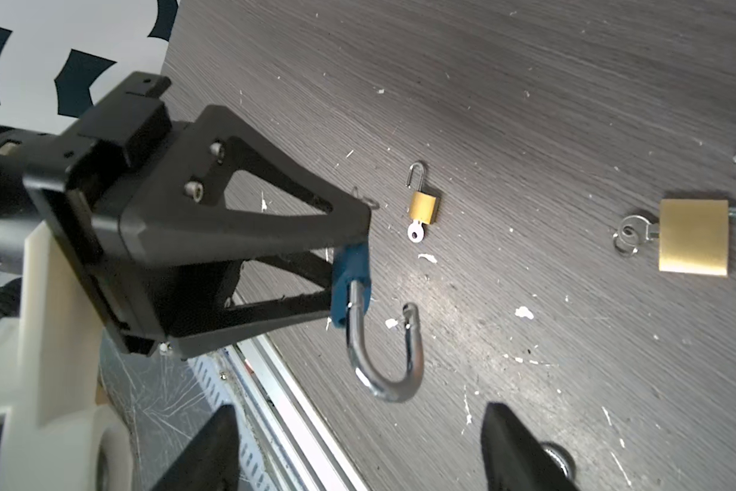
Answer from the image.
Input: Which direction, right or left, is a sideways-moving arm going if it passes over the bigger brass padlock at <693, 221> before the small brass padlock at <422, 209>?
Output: left
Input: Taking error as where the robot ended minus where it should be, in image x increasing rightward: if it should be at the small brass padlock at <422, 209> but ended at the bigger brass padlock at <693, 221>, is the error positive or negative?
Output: positive
